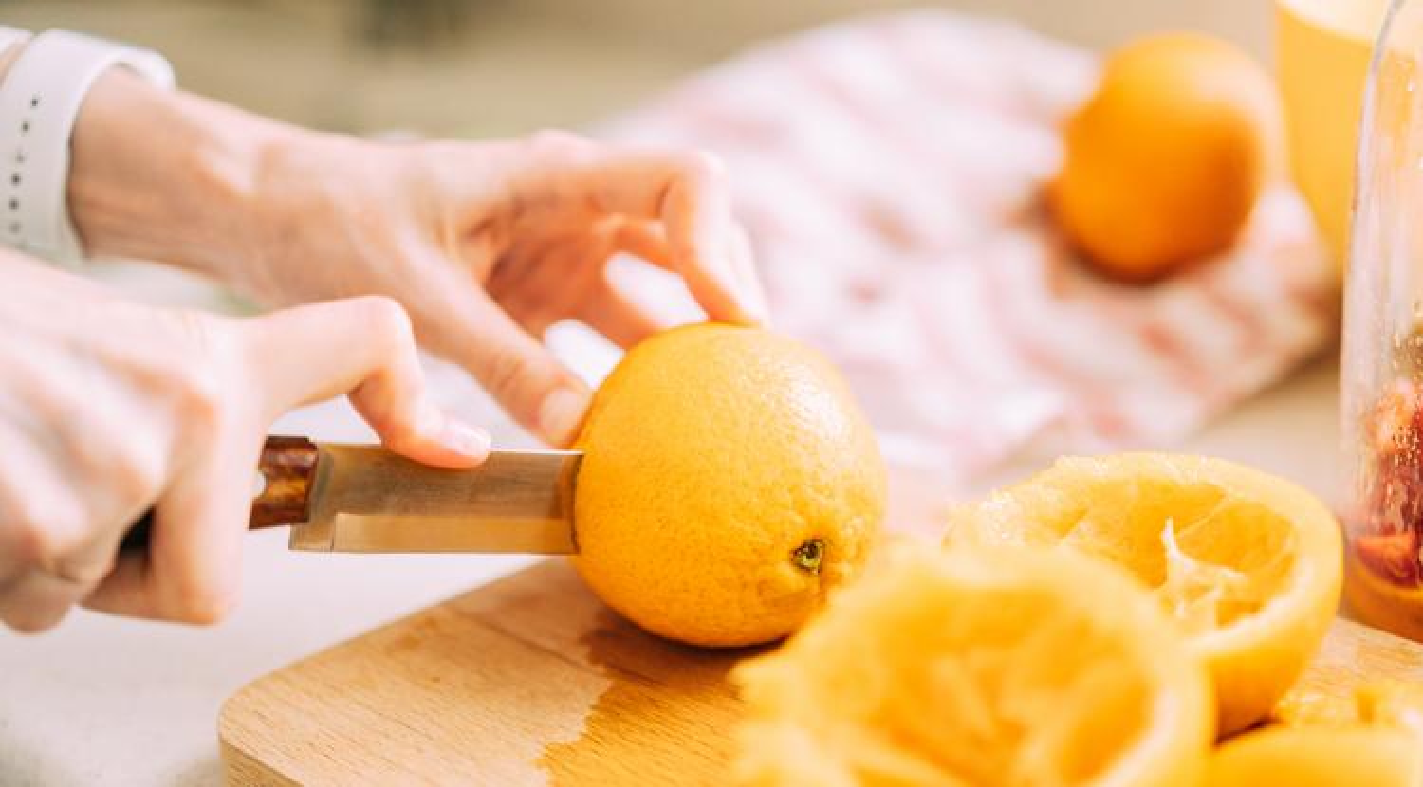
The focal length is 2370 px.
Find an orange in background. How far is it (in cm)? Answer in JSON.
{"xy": [1165, 156], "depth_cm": 74.5}
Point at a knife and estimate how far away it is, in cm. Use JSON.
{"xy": [408, 501], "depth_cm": 50.5}
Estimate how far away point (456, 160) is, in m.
0.592
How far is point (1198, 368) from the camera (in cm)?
75.6
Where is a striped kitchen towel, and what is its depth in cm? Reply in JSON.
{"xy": [972, 245], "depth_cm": 84.4}
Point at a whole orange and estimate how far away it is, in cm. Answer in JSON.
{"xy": [725, 484], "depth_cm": 49.3}
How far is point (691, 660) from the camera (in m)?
0.524
